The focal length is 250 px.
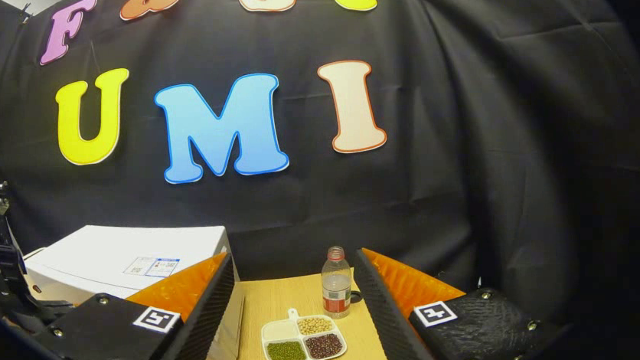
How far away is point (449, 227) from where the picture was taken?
2.533ft

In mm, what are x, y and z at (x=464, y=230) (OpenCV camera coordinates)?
(526, 221, 761)

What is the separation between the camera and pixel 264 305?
0.543m

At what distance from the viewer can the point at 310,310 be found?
0.522 metres

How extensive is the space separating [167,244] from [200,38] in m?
0.634

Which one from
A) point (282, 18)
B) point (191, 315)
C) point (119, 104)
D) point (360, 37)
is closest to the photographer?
point (191, 315)

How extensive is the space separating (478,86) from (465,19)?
27.1 centimetres

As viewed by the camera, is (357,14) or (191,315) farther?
(357,14)

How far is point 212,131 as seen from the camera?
60.4cm

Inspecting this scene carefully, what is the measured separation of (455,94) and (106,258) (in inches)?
42.22

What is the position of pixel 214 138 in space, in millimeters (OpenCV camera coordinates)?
(-284, -125, 610)

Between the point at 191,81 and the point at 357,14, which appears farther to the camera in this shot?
the point at 357,14

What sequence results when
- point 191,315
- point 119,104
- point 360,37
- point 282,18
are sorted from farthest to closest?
point 360,37
point 282,18
point 119,104
point 191,315

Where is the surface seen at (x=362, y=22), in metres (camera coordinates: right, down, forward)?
(0.163, -0.582, 0.649)

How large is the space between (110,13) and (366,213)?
1169 millimetres

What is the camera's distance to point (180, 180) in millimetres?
603

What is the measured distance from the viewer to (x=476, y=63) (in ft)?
1.911

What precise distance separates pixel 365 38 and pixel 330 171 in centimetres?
50.2

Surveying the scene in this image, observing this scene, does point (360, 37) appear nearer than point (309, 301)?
No

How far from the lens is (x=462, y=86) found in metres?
0.648

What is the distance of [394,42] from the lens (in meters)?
0.679

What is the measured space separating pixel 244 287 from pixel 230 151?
0.445m

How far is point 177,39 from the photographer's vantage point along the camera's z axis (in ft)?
1.687
